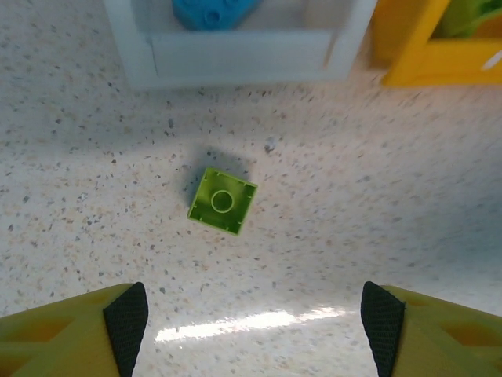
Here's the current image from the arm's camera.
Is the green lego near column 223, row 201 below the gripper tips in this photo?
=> no
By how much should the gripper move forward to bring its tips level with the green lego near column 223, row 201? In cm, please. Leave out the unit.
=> 8.6
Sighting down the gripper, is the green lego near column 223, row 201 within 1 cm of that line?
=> no
